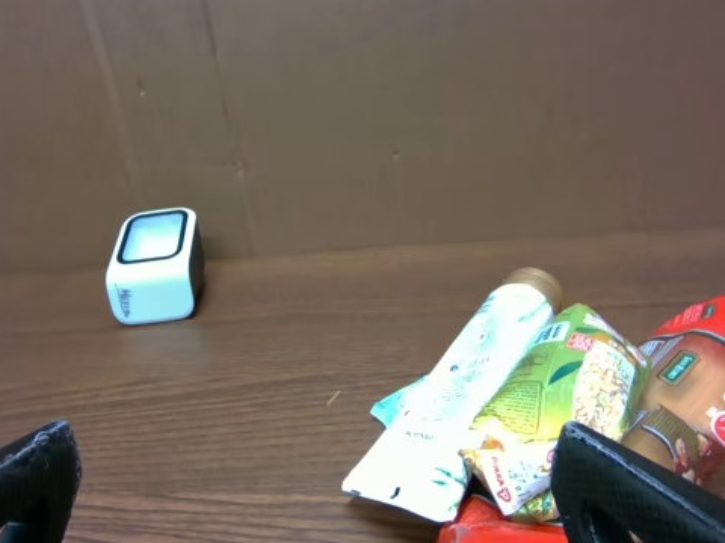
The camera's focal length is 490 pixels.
Which has the larger depth value, the white tube at column 461, row 385 or the green packet at column 559, row 377?
the white tube
Not the pixel distance, the real one: how far is the white scanner box at column 154, row 264 from the green packet at column 559, row 377? Report lengths in inches.
around 15.5 inches
closer to camera: the white scanner box at column 154, row 264 or the red packet at column 703, row 377?
the red packet
Do you think the surface at column 542, row 305 or the surface at column 546, row 486 is closer to the camera?
the surface at column 546, row 486
what is distance of the surface at column 254, row 162 to the camera
Report lengths in inches.
around 23.1 inches
Check whether the distance from the camera to the surface at column 355, row 71 is below 40 inches. Write 1 for yes and 0 for no.
1
